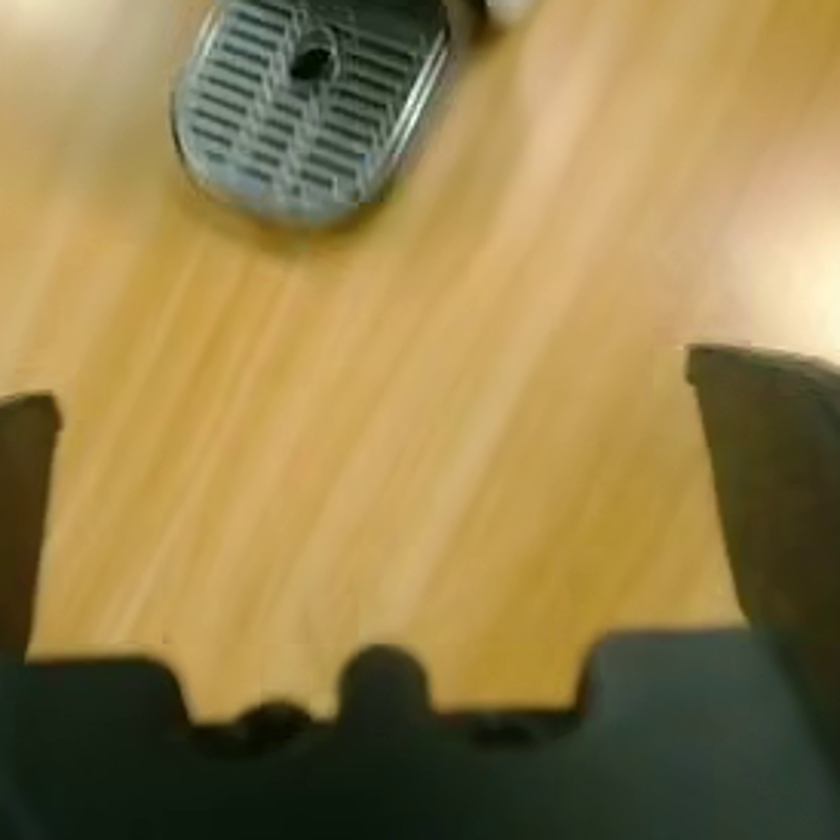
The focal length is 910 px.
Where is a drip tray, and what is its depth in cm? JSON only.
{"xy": [308, 93], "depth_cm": 30.5}
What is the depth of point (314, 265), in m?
0.33
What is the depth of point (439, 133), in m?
0.32
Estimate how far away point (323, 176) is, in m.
0.30
